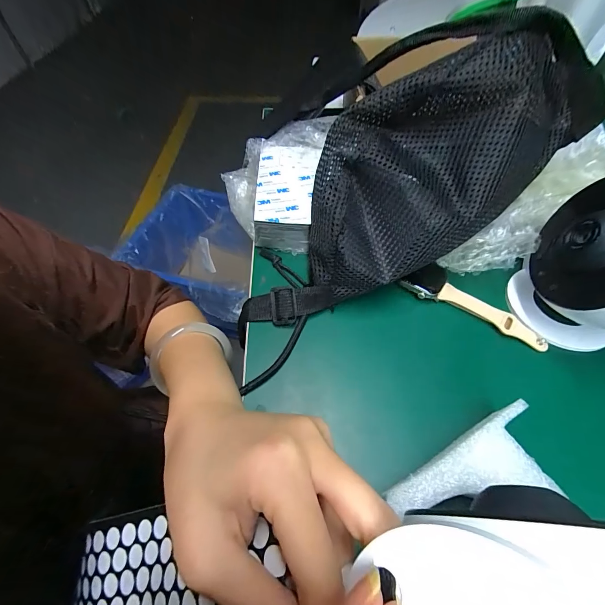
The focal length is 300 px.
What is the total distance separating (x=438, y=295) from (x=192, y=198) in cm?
106.0

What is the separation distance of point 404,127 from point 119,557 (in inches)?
12.77

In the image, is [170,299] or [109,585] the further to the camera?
[170,299]

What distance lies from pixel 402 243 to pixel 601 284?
128 mm

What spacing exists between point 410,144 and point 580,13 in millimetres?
305

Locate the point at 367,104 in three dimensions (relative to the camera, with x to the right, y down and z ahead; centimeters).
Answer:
(4.8, -14.7, 22.4)

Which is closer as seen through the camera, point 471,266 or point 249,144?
point 471,266

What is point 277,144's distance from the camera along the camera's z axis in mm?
336

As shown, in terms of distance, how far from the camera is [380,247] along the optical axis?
0.776ft

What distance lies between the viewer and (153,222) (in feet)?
3.40

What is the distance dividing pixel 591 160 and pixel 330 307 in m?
0.28

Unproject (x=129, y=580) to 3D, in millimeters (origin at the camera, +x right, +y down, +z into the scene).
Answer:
(-85, 137, 149)

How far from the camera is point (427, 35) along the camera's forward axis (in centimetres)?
22.9

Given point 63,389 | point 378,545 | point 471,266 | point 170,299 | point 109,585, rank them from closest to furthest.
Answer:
point 378,545
point 109,585
point 471,266
point 170,299
point 63,389

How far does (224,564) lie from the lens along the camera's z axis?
10.3 centimetres

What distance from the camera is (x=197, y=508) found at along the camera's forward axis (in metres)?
0.11

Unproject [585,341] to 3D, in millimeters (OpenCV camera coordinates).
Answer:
(229, 32, 245)

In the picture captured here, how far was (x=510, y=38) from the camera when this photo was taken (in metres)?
0.20

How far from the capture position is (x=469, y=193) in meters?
0.22

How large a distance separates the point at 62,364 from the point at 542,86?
476 millimetres

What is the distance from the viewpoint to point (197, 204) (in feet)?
3.69

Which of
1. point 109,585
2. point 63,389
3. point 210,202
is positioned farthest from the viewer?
point 210,202
